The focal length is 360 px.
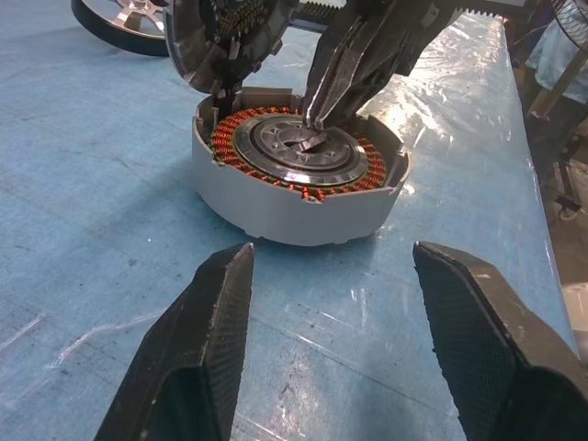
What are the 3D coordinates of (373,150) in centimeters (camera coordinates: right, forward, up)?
(3.7, 17.0, 3.5)

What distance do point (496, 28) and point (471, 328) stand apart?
837 millimetres

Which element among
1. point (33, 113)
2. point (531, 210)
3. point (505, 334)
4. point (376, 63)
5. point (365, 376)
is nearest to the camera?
point (505, 334)

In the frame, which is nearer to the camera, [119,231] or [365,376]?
[365,376]

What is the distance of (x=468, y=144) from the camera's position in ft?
0.861

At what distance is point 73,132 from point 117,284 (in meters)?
0.104

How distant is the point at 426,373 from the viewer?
12.0 centimetres

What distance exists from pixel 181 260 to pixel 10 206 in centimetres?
7.3

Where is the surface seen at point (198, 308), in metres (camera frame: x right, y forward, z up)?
(-0.019, 0.071, -0.017)

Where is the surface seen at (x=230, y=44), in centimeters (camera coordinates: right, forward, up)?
(-2.7, 14.9, 7.5)

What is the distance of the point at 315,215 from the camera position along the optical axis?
126 millimetres

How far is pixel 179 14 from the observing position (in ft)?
0.385

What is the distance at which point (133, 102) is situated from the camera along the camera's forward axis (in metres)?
0.217

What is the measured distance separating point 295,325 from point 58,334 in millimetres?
73

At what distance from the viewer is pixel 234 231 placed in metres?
0.151

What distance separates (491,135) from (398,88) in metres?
0.090

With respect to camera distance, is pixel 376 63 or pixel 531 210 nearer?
pixel 376 63

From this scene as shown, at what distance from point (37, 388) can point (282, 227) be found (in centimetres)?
8.4

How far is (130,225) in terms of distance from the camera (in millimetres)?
143

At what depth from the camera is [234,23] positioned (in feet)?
0.471

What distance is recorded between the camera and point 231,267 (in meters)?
0.088

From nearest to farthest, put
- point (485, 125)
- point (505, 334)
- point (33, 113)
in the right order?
1. point (505, 334)
2. point (33, 113)
3. point (485, 125)

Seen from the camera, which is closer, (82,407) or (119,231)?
(82,407)
